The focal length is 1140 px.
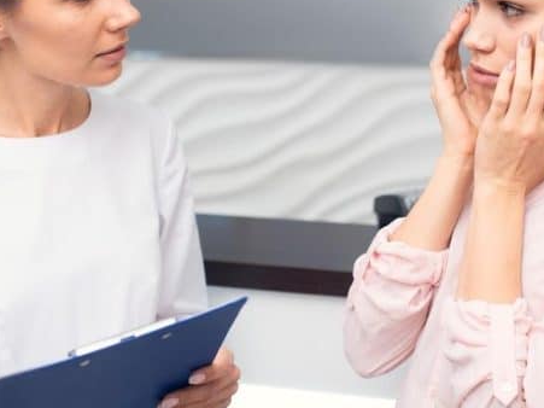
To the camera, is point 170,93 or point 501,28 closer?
point 501,28

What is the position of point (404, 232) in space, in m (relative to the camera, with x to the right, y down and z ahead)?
(0.17, 0.04, 1.43)

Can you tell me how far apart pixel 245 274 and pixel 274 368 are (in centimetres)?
18

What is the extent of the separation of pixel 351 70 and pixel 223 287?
6.92 feet

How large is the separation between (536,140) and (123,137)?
69cm

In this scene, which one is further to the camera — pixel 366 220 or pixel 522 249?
pixel 366 220

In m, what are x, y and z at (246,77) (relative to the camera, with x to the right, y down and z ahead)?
(-0.09, -0.46, 4.15)

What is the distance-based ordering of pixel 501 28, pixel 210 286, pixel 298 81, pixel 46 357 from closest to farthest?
pixel 501 28
pixel 46 357
pixel 210 286
pixel 298 81

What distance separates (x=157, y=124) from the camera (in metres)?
1.76

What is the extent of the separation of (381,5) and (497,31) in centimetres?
269

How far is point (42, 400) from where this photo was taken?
1.35m

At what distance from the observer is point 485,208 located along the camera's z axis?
1271 millimetres

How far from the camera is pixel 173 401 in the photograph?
155cm

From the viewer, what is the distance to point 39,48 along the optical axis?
1560 millimetres

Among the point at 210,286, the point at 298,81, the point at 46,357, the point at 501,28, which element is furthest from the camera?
the point at 298,81

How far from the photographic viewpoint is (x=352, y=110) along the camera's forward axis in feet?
13.2

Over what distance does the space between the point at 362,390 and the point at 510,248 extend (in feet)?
2.52

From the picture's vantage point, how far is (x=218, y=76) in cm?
419

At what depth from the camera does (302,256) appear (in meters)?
2.02

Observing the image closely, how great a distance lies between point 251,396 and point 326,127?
2151 millimetres

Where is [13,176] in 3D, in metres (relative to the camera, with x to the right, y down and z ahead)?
(-0.36, -0.04, 1.62)

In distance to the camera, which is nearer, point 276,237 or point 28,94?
point 28,94

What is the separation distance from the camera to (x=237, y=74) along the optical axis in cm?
416
